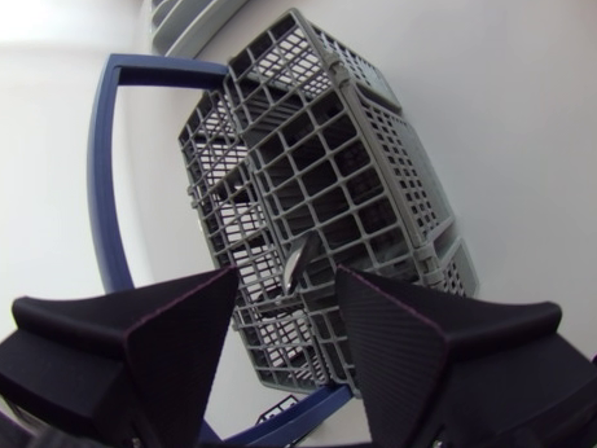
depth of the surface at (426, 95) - 27cm
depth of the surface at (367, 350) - 9cm
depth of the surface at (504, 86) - 22cm
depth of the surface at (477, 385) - 4cm
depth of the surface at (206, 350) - 8cm
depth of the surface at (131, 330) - 5cm
